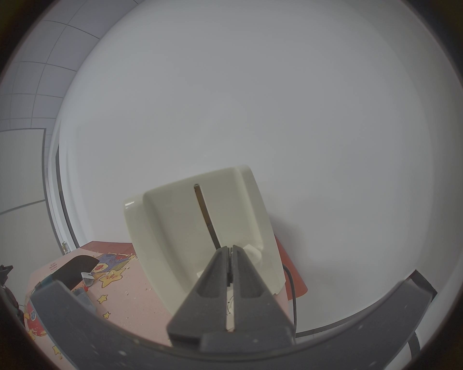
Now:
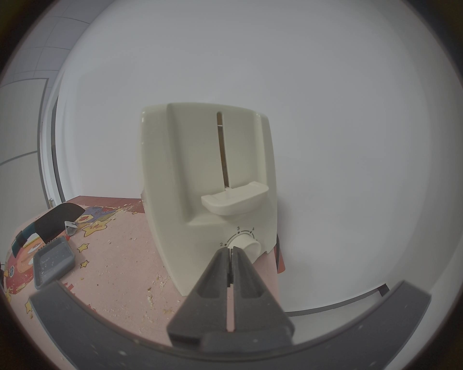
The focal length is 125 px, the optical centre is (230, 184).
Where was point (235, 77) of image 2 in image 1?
[217, 113]
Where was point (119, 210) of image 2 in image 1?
[131, 258]
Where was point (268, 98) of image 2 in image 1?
[253, 126]
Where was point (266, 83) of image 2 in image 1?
[248, 112]
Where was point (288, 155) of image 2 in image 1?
[285, 179]
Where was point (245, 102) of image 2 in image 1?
[232, 136]
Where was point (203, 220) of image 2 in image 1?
hidden
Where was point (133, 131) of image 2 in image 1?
[133, 179]
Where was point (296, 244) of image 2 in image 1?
[315, 263]
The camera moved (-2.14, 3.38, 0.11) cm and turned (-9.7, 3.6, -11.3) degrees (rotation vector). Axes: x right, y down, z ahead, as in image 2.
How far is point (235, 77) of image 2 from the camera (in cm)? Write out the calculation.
Match in image 1: (217, 113)
Lens distortion: too large to triangulate
Estimated depth ~ 24.9 cm
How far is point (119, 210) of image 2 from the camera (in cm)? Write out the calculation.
Match in image 1: (131, 258)
Lens distortion: too large to triangulate
Estimated depth ~ 30.5 cm
